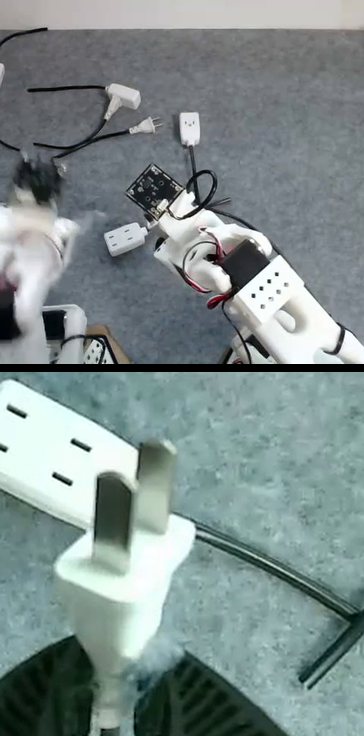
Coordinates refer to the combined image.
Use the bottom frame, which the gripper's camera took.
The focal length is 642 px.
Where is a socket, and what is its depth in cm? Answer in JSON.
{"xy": [40, 449], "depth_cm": 19.1}
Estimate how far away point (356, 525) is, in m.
0.22
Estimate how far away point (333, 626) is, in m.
0.21
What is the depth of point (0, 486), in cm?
19.6
